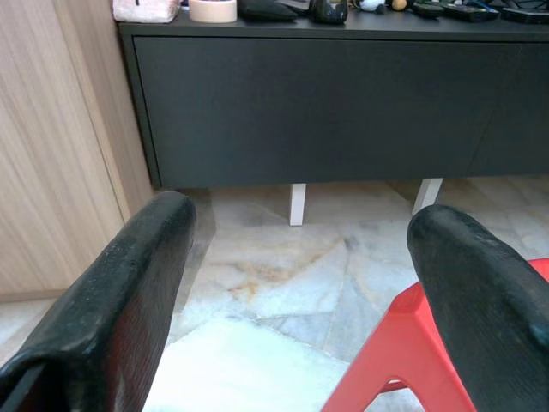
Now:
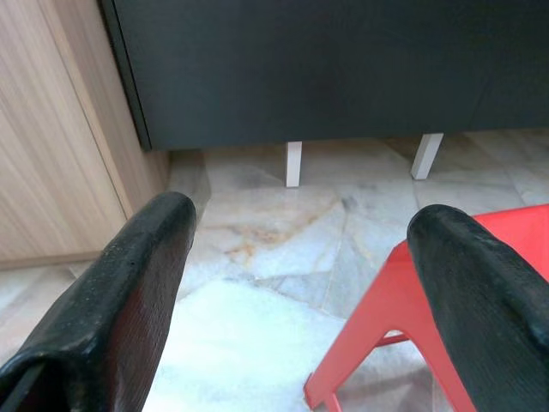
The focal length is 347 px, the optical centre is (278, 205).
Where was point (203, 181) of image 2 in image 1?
[209, 218]
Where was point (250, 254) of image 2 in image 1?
[252, 292]
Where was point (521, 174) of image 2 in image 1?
[521, 218]
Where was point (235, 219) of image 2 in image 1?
[239, 256]
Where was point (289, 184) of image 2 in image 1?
[293, 223]
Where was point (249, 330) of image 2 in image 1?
[250, 371]
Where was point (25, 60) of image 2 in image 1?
[54, 107]
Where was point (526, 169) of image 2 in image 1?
[525, 213]
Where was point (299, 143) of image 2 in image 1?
[304, 184]
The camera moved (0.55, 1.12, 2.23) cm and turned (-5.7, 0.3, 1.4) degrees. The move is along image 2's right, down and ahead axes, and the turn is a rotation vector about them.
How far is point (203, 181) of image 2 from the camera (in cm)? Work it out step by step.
Same point in image 1: (209, 218)
Lens distortion: small
With the camera's turn undone = (209, 218) rotated by (5.7, -0.3, -1.4) degrees = (207, 185)
Parallax in x = 207 - 203 = 4 px, too small to triangulate
Depth by eye ≈ 106.6 cm
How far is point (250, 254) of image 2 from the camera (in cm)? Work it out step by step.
Same point in image 1: (252, 292)
Lens distortion: small
With the camera's turn undone = (252, 292) rotated by (5.7, -0.3, -1.4) degrees = (252, 257)
Parallax in y = 257 - 254 = 3 px, too small to triangulate
Depth by eye ≈ 86.2 cm
